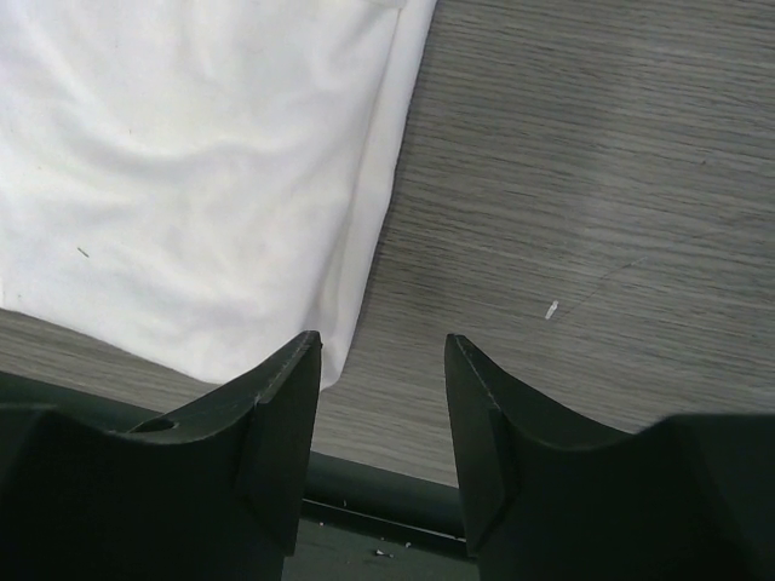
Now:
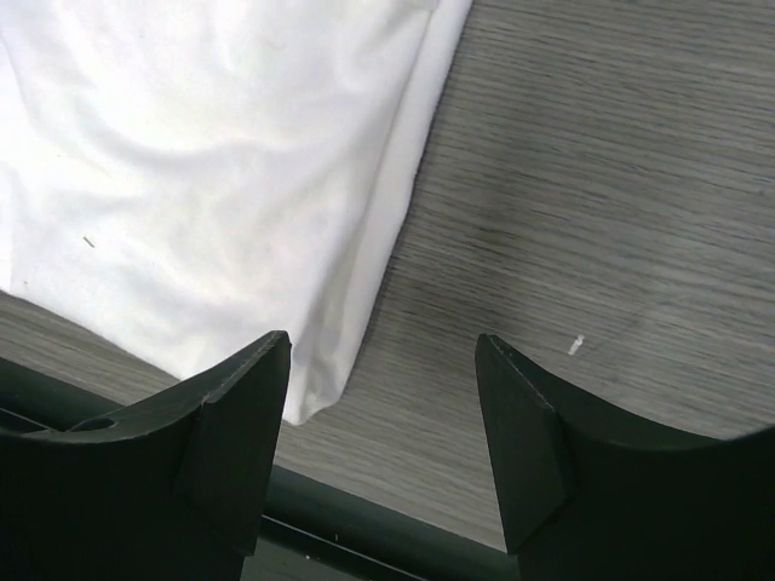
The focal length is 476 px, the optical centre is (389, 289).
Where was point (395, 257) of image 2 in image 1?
[382, 242]
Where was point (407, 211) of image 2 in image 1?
[390, 199]
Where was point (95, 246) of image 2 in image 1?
[89, 255]
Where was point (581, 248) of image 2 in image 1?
[552, 223]
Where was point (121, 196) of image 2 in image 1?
[111, 205]
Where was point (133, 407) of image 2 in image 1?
[187, 408]
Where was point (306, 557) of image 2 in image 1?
[320, 524]
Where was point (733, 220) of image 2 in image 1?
[682, 189]
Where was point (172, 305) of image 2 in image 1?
[173, 306]
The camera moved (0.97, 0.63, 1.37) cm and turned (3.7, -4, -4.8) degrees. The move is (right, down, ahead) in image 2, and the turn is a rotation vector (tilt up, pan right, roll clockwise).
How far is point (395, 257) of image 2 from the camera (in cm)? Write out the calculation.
Same point in image 1: (382, 242)
Lens distortion: small
Without the rotation = (382, 242) rotated by (-3.7, 4, 4.8) degrees = (418, 274)
Shift in x = 418 − 395 = 23 px
Pixels from centre = 418 − 389 = 29 px
Depth = (focal length × move right − pixels from centre × move ahead) / shift = (476 × 0.97 − 29 × 1.37) / 23 = (461.72 − 39.73) / 23 = 421.99 / 23 = 18.3 cm
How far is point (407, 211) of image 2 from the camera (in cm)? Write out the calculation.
Same point in image 1: (390, 199)
Lens distortion: small
Without the rotation = (390, 199) rotated by (-3.7, 4, 4.8) degrees = (429, 232)
Shift in x = 429 − 407 = 22 px
Pixels from centre = 429 − 389 = 40 px
Depth = (focal length × move right − pixels from centre × move ahead) / shift = (476 × 0.97 − 40 × 1.37) / 22 = (461.72 − 54.8) / 22 = 406.92 / 22 = 18.5 cm
